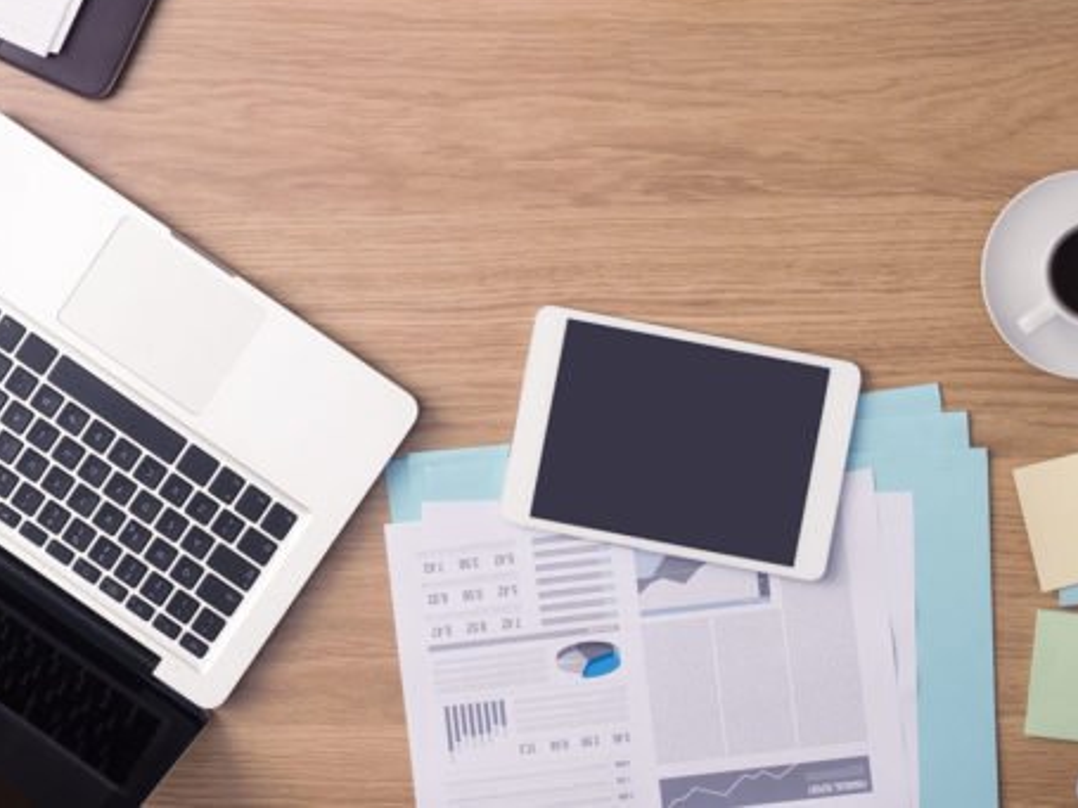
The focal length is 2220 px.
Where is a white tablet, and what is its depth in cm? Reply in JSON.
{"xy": [678, 444], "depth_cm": 133.2}
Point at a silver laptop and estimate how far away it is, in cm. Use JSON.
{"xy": [103, 404], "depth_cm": 134.3}
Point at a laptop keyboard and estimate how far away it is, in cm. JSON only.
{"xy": [65, 460], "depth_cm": 134.3}
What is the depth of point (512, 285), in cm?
134.8
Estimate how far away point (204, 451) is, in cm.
134.2
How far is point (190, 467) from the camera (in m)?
1.34
